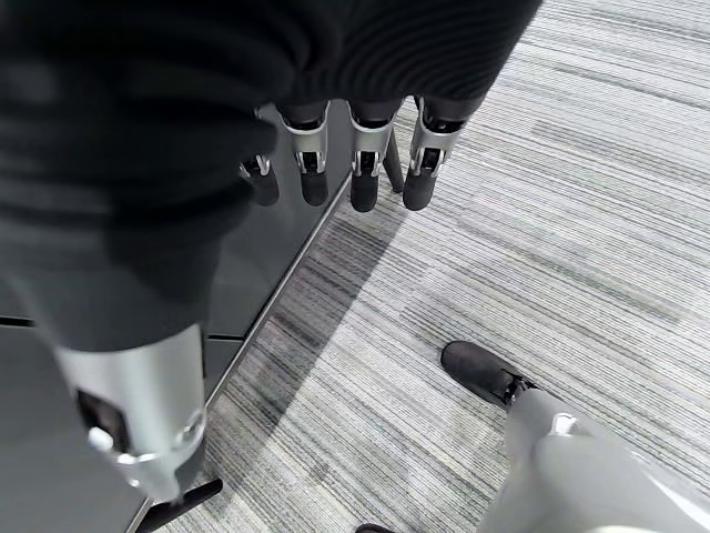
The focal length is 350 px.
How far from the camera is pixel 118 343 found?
0.210 feet

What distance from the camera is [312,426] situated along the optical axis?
602mm

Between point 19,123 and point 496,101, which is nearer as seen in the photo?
point 19,123

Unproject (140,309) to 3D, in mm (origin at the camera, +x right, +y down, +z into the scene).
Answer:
(-35, 4, 63)

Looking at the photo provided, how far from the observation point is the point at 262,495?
23.72 inches

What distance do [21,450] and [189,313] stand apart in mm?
291

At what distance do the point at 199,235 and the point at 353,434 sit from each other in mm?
574

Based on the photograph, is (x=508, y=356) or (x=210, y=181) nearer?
(x=210, y=181)

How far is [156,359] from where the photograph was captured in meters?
0.070

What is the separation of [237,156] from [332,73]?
0.091 ft

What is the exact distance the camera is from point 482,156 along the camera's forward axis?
0.619m

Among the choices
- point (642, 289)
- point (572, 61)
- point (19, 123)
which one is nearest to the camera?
point (19, 123)

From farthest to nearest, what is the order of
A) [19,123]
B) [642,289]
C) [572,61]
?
[572,61]
[642,289]
[19,123]

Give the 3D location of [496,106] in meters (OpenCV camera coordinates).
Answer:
(0.288, -0.323, 0.633)

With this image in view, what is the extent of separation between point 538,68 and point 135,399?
31.36 inches

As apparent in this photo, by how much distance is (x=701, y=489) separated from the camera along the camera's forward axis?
1.401 ft

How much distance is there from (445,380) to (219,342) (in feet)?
1.159

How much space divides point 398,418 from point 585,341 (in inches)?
11.62

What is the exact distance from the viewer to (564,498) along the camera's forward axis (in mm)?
152

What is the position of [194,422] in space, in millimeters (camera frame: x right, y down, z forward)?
(-35, 34, 86)

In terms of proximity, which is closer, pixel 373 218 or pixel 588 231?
pixel 588 231

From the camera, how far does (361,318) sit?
618mm

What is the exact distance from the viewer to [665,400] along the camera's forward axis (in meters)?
0.461
